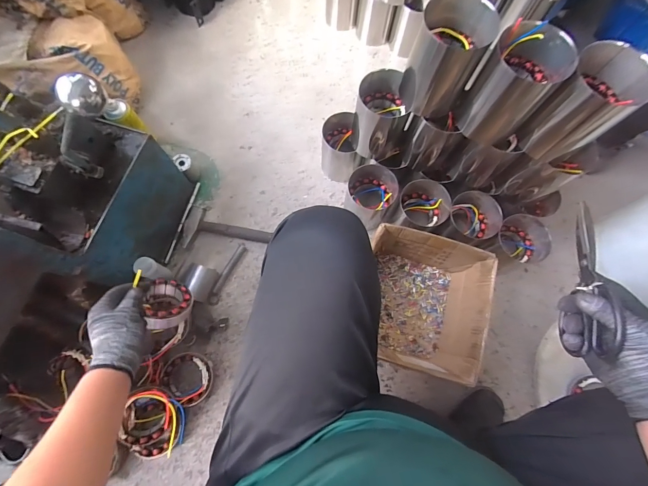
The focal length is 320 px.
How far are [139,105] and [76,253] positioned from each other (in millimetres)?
596

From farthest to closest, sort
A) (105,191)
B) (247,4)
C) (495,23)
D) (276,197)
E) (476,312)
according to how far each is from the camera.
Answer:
(247,4), (276,197), (476,312), (105,191), (495,23)

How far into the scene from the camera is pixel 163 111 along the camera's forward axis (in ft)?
3.266

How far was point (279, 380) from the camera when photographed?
37.4 centimetres

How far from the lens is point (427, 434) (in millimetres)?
347

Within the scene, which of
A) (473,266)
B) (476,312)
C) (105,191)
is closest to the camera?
(105,191)

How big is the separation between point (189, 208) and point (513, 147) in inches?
31.80

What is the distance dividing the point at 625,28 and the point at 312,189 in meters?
1.214

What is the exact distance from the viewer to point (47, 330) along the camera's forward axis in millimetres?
675

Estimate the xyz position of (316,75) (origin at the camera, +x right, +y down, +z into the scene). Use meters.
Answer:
(-0.025, -0.555, 1.057)

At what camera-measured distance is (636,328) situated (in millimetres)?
340

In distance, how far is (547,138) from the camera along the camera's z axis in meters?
0.611

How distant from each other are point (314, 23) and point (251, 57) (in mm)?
273

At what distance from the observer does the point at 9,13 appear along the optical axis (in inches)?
30.99

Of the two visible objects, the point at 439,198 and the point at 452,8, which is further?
the point at 439,198

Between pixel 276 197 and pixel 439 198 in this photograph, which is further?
pixel 276 197

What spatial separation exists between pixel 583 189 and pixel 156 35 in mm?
1446

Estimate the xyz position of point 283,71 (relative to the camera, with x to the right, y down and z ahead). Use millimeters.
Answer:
(-133, -567, 1058)

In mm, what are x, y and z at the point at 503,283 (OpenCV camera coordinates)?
(498, 113, 887)

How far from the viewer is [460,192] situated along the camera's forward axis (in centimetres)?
80.1

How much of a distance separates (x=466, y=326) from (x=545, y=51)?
1.813ft

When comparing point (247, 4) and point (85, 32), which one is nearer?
point (85, 32)

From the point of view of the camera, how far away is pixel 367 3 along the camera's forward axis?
1.001 m
